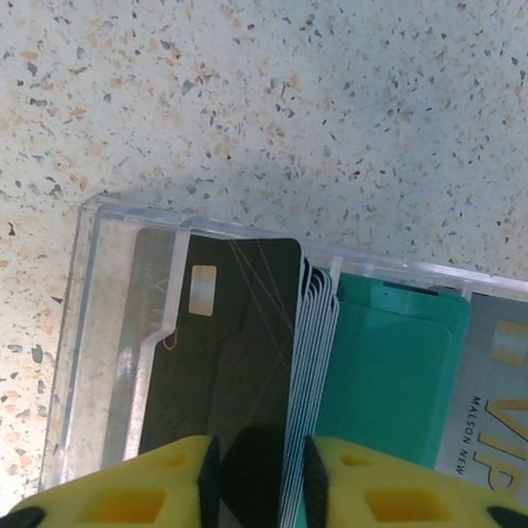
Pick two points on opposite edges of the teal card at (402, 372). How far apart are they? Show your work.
True size ≈ 2.6 cm
Edge pixels: (331, 357), (453, 383)
Apparent size = sqrt((453 - 331)^2 + (383 - 357)^2) = 125 px
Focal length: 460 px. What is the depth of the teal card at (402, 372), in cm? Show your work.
Depth = focal length * true size / apparent size = 460 * 2.6 / 125 = 9.6 cm
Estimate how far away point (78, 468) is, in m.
0.14
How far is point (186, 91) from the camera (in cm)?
13.2
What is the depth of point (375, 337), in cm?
9.9
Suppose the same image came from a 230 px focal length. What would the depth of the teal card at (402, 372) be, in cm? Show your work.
Depth = focal length * true size / apparent size = 230 * 2.6 / 125 = 4.8 cm
